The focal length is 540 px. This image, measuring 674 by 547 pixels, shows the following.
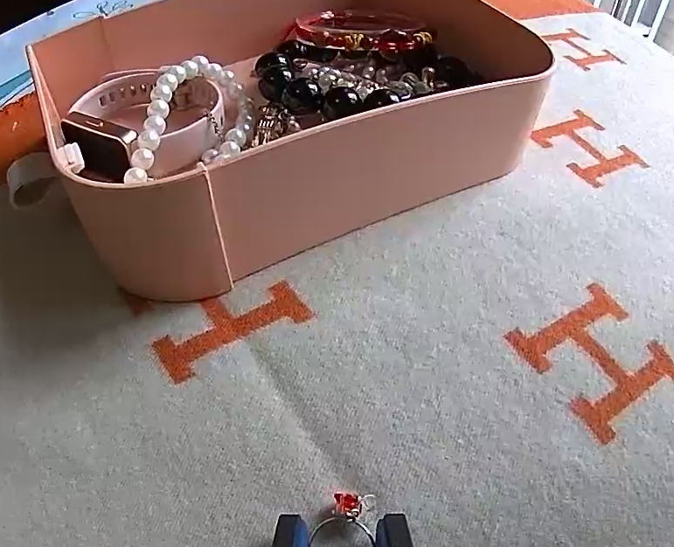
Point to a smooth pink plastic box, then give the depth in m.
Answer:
[379, 180], 0.168 m

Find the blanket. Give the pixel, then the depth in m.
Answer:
(422,417), 0.140 m

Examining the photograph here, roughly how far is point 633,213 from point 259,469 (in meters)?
0.173

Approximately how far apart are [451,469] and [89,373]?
0.108 metres

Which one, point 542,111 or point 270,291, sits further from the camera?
point 542,111

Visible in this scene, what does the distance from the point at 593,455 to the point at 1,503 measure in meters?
0.171

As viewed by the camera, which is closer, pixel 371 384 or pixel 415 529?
pixel 415 529

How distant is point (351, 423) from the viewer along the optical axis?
0.138 meters

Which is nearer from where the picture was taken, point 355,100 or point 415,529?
point 415,529

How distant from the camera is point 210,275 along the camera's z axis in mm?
155

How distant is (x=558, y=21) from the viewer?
30.8 centimetres

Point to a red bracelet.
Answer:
[360, 33]

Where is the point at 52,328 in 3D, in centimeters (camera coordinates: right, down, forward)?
(-9.2, 1.4, 15.7)

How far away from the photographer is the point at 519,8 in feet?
1.029

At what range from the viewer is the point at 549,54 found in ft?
0.594

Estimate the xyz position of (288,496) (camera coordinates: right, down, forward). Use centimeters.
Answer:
(-1.2, 5.5, 12.6)

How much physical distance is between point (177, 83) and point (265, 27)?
0.249ft

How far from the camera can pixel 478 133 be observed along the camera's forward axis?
174 mm

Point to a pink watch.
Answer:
[112, 123]

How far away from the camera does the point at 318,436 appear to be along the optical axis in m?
0.136

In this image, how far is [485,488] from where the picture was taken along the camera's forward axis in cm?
12.7
